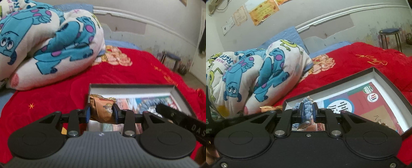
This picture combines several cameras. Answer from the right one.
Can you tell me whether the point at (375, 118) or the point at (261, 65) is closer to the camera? The point at (375, 118).
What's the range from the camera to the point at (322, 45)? 1129 mm.
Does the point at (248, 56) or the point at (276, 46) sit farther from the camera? The point at (248, 56).
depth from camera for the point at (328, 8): 932 mm.
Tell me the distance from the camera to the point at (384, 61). 289 mm.
